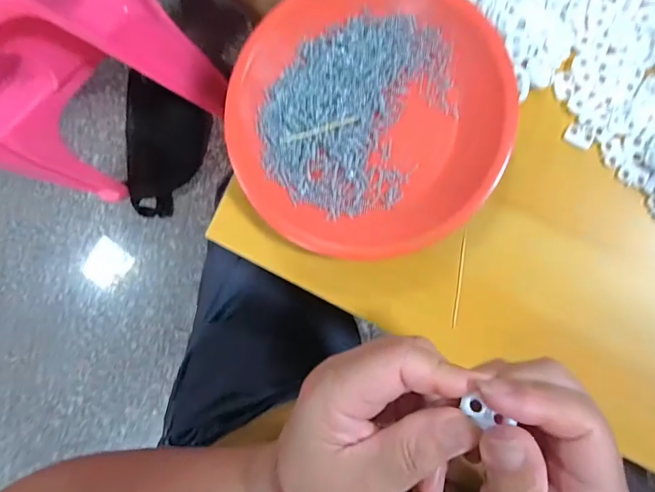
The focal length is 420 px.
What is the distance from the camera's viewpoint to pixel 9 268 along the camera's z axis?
1.017 meters

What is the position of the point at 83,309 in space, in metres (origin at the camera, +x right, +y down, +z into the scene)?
(-0.536, 0.135, 0.989)

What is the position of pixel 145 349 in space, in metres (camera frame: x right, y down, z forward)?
(-0.391, 0.221, 0.965)

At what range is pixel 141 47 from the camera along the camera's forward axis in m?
0.620

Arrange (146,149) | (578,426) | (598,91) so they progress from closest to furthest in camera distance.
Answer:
1. (578,426)
2. (598,91)
3. (146,149)

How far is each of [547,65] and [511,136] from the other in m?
0.066

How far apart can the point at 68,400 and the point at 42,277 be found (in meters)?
0.281

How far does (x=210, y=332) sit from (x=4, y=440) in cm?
97.6

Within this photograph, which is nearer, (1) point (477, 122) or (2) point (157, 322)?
(1) point (477, 122)

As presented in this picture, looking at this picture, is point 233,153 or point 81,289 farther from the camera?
point 81,289

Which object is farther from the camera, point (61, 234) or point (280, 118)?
point (61, 234)

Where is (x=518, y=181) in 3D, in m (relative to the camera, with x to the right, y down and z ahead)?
(0.135, -0.046, 0.288)

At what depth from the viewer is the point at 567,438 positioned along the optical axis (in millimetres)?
161

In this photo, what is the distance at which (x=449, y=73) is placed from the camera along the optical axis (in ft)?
0.943

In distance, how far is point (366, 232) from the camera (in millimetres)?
298

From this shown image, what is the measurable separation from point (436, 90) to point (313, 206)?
121 millimetres

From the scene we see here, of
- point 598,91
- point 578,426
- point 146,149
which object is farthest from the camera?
point 146,149

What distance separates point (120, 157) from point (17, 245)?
1.022ft

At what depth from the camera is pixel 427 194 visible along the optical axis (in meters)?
0.288

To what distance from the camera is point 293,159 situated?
0.308 m

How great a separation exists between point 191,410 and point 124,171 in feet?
2.336

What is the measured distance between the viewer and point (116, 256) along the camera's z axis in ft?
3.182

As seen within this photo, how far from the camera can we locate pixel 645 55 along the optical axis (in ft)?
0.859
